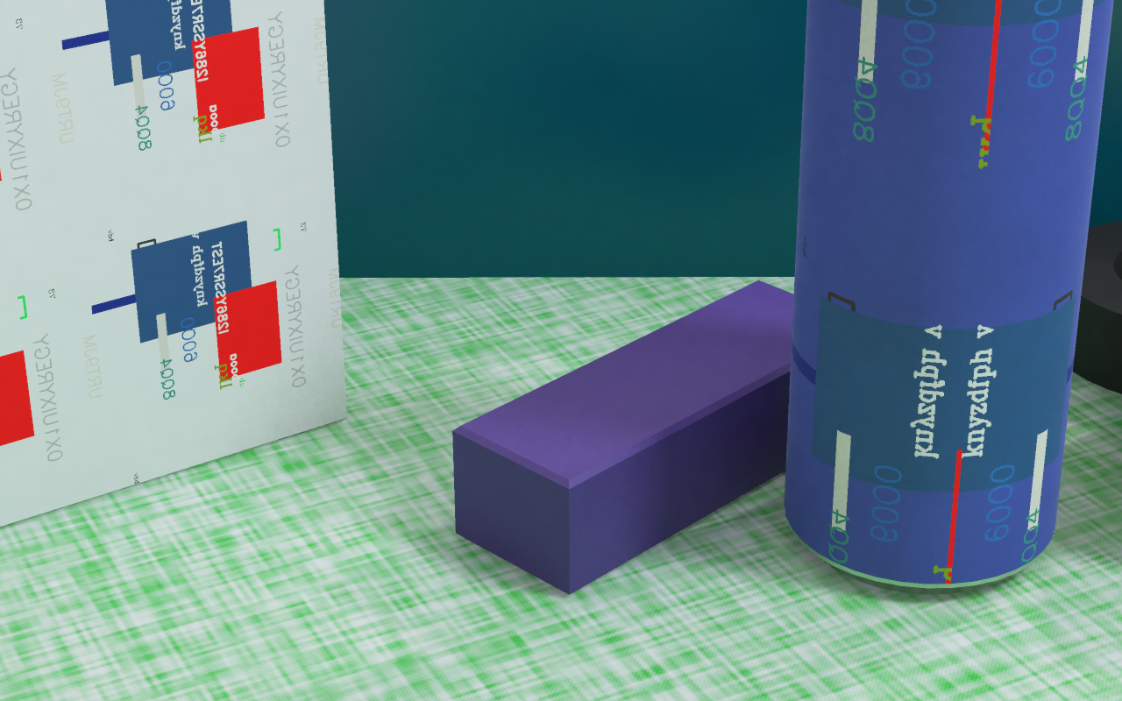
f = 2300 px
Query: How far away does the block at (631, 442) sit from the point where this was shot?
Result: roughly 438 millimeters
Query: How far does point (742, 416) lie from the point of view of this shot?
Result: roughly 459 millimeters
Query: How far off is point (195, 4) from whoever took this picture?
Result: roughly 439 millimeters
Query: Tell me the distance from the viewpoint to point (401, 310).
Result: roughly 546 millimeters
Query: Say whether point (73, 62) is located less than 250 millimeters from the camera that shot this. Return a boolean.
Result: false
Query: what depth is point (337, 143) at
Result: roughly 545 millimeters
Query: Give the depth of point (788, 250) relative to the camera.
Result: roughly 558 millimeters
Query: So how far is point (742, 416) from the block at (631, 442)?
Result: roughly 31 millimeters
